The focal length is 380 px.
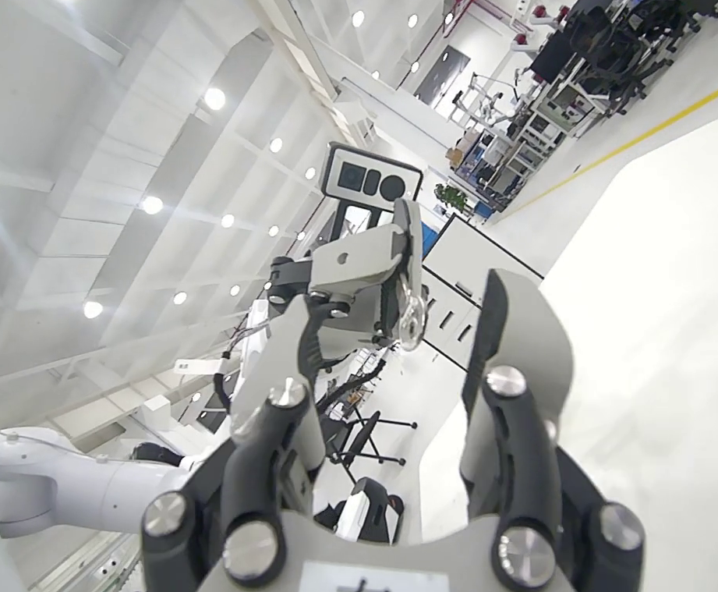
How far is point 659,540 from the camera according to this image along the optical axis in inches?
7.87

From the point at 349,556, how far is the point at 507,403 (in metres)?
0.05

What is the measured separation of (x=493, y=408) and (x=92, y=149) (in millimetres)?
4246

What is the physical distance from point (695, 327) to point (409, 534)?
2242 mm

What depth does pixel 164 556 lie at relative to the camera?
7.3 cm

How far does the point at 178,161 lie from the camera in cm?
446.9

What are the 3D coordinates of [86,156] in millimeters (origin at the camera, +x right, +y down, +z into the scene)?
(-2449, -1266, 3319)

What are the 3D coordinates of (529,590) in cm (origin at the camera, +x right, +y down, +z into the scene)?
(2.9, 5.0, 5.9)

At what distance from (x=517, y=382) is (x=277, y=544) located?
0.210 ft

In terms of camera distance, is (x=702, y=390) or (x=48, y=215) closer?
(x=702, y=390)

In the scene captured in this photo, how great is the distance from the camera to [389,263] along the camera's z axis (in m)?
0.22

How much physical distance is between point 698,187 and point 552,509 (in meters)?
0.45

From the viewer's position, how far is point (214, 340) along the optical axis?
24.017ft

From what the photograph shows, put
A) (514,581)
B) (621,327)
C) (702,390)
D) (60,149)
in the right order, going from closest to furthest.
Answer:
(514,581) → (702,390) → (621,327) → (60,149)

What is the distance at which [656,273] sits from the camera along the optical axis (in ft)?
1.12

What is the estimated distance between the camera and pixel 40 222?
350.9 cm

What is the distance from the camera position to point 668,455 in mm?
225

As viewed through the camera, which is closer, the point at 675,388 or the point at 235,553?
the point at 235,553

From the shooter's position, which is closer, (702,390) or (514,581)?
(514,581)

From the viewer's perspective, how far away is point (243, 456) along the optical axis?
0.08m

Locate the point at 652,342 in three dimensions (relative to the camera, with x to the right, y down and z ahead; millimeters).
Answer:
(250, 38, 295)

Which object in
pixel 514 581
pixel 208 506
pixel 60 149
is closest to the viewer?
pixel 514 581

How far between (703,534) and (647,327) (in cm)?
18.3
